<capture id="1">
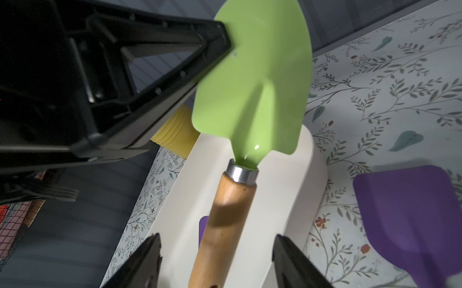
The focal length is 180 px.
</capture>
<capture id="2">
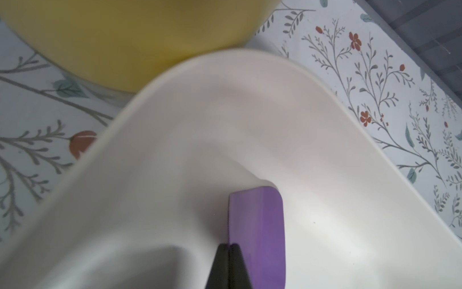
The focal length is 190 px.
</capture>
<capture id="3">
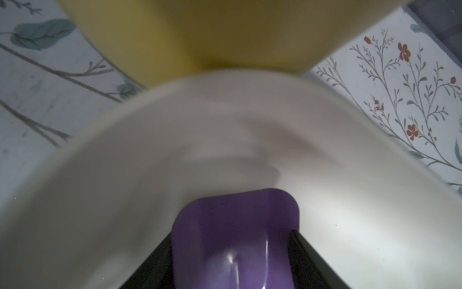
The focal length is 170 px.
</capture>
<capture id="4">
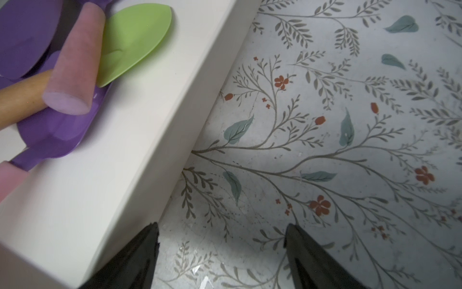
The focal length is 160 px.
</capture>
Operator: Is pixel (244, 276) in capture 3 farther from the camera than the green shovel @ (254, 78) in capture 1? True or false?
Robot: False
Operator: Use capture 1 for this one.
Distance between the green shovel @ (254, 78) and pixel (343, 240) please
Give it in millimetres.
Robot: 216
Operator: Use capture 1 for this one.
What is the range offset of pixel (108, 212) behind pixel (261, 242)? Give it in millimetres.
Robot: 320
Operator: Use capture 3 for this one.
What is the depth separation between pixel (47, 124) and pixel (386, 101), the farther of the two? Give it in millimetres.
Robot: 65
